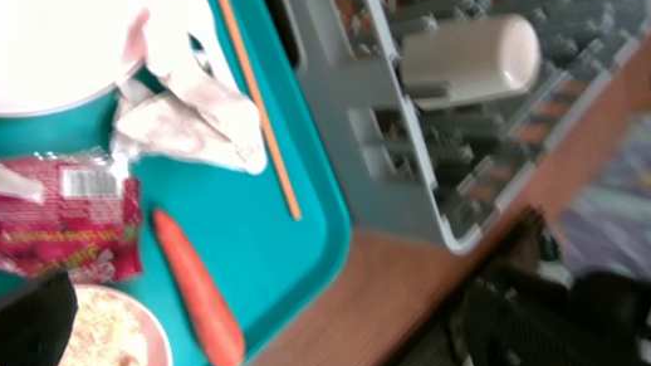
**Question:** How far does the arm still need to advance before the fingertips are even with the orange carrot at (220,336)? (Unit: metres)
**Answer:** 0.12 m.

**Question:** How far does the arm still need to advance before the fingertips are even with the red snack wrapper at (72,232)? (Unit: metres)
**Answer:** 0.11 m.

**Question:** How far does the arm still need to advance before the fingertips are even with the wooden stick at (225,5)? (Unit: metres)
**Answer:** 0.23 m.

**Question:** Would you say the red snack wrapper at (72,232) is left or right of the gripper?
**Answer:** Left.

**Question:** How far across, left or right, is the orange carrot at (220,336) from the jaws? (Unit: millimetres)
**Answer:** 34 mm left.

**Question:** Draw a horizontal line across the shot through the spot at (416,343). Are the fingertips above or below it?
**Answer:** Above.

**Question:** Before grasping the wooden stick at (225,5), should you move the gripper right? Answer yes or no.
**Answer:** No.

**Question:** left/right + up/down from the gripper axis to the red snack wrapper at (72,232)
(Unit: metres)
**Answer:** 0.11 m left and 0.07 m down.

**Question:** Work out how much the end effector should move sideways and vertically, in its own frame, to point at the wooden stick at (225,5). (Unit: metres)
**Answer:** 0.03 m left and 0.04 m up.

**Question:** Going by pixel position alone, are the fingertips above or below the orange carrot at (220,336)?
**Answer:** Above.

